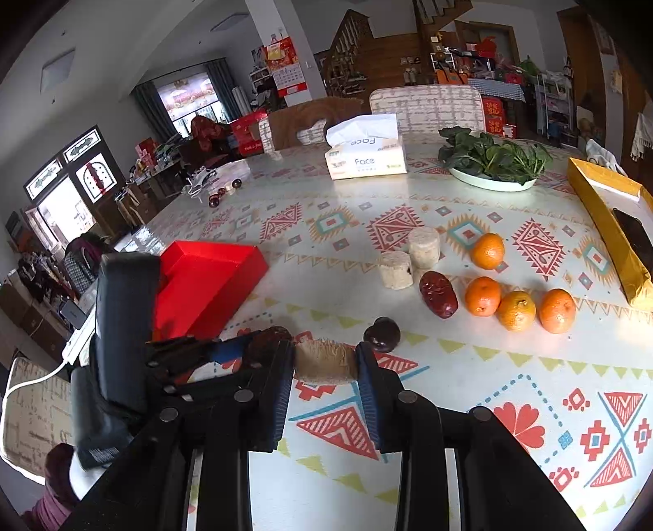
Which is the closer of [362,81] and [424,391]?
[424,391]

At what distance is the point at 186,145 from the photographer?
2.96m

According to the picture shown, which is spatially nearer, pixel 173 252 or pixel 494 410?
pixel 494 410

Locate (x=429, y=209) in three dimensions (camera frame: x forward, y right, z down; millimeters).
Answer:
(315, 138, -77)

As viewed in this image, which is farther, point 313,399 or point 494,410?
point 313,399

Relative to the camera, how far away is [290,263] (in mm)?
310

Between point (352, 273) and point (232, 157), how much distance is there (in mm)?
3784

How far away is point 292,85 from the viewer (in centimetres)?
217.1

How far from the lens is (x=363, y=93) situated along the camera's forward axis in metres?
3.04

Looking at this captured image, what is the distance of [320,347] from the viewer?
0.11 meters

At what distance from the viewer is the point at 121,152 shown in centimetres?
347.9

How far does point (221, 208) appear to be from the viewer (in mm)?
546

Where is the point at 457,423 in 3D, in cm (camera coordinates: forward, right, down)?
(6.1, 4.3, 5.0)

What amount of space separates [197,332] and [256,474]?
152 millimetres

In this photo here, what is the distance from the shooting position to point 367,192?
393 mm

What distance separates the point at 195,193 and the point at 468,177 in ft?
2.67

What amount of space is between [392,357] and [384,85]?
384.6 cm

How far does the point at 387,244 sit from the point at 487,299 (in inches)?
5.44

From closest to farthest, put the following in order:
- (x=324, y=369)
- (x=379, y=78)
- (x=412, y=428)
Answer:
1. (x=412, y=428)
2. (x=324, y=369)
3. (x=379, y=78)

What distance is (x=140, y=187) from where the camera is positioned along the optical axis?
3.53 meters

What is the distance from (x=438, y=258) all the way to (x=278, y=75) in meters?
2.83

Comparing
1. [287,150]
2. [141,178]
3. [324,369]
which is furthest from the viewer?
[141,178]

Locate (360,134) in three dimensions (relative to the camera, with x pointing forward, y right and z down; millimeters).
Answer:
(412, 62, -237)
